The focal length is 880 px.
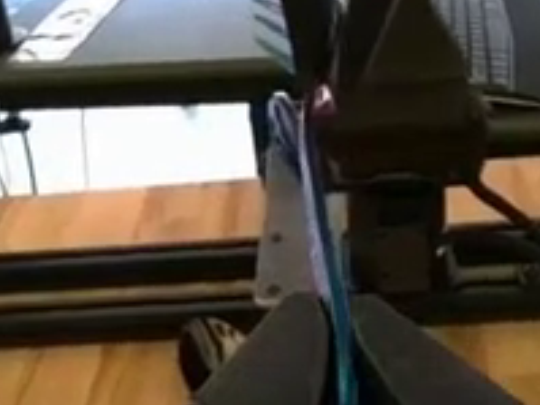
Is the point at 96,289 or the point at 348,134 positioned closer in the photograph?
the point at 348,134

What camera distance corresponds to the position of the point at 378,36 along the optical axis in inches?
6.87

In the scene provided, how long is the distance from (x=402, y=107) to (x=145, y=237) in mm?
243

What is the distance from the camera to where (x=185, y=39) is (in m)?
1.000

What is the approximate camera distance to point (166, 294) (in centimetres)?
53.2

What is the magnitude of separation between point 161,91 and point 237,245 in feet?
1.413

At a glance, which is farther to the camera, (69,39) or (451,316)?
(69,39)

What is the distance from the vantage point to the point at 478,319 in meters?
0.506

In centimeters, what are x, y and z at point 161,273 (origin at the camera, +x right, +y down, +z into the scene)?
(-6.8, 4.4, 55.2)

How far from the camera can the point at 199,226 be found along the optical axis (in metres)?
0.609

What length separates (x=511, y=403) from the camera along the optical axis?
7.5 centimetres

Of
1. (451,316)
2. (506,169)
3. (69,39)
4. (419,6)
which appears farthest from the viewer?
(69,39)

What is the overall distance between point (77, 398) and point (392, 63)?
0.808 feet

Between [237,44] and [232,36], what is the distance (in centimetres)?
3.1

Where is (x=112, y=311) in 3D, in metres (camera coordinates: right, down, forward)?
(-0.093, 0.064, 0.520)

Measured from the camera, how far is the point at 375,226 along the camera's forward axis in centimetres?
48.2

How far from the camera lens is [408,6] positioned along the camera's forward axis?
42.6 cm

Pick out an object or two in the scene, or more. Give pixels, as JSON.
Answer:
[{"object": "iridescent utensil", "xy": [321, 232]}]
